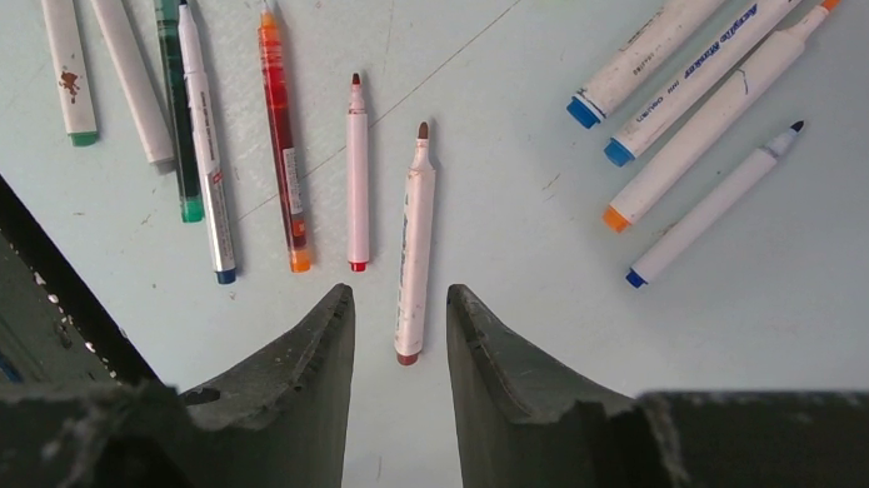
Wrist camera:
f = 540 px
**Is the blue pen cap at (619, 154) within a radius of 7 centimeters around the gripper fingertips? Answer yes or no.**
No

**How far from the tips of my gripper is the white pen at (199, 95)? (Unit: cm) Number only.**
15.1

